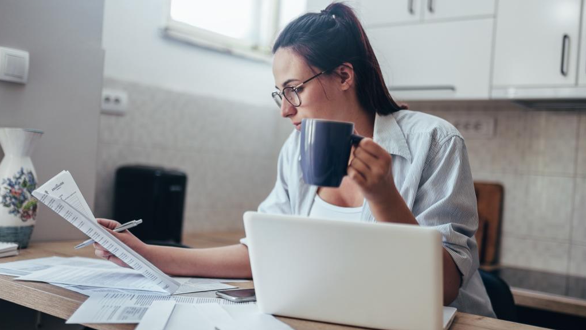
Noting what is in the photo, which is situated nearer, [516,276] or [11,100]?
[11,100]

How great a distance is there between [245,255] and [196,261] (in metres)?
0.11

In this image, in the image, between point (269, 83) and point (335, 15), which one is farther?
point (269, 83)

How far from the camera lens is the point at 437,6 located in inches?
87.5

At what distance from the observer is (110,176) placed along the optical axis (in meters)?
2.21

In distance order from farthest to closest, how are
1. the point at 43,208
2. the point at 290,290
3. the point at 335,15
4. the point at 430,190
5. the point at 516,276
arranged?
the point at 516,276
the point at 43,208
the point at 335,15
the point at 430,190
the point at 290,290

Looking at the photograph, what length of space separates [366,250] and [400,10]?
1.71 m

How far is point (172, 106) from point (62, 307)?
154 cm

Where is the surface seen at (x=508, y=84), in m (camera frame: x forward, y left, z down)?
(2.08, -0.76, -0.29)

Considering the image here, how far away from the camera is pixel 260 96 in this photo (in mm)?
2860

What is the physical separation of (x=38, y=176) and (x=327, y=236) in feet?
3.76

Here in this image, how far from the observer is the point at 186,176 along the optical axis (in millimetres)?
2194

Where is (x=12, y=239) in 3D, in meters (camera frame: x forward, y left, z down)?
(1.49, 0.70, 0.19)

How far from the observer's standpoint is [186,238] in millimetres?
2368

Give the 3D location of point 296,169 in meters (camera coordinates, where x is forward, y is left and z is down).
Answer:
(1.49, -0.01, 0.01)

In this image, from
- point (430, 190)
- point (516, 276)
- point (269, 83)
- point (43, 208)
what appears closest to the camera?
point (430, 190)

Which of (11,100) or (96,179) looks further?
(96,179)

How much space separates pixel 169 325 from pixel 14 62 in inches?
42.4

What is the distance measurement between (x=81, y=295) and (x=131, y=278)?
15 cm

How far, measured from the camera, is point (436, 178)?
3.94 ft

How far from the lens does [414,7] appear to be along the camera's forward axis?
228cm

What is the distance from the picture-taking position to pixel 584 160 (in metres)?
2.25

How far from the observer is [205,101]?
254 centimetres
